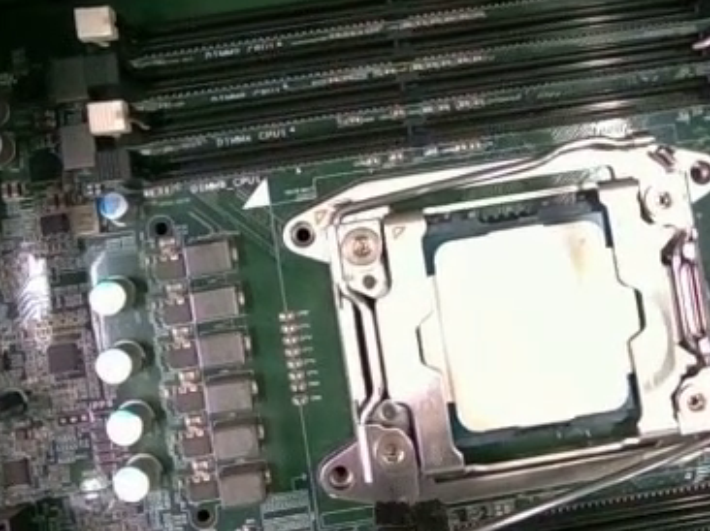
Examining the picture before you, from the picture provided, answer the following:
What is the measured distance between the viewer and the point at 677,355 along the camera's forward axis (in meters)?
0.173

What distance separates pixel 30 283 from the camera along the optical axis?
0.176 m

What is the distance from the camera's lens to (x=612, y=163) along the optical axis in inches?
6.90

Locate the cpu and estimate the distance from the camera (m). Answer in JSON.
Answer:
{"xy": [536, 322], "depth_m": 0.170}

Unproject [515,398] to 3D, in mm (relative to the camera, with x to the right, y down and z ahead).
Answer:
(35, 29, 171)

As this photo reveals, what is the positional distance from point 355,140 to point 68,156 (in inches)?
2.54

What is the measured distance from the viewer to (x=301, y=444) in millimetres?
177

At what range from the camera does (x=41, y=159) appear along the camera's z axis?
17.6 centimetres

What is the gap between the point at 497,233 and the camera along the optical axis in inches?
6.71

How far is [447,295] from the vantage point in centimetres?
17.0

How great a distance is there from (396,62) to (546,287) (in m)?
0.062

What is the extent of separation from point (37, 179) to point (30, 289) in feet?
0.084

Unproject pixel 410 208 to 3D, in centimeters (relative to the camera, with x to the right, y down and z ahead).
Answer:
(1.3, -1.3, 17.4)

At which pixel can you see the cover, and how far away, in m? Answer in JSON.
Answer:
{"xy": [666, 208], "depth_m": 0.173}

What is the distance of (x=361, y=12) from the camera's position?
0.574ft

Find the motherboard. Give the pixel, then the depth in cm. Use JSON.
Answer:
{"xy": [224, 336], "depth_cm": 17.0}

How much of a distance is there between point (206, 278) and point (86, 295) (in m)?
0.029
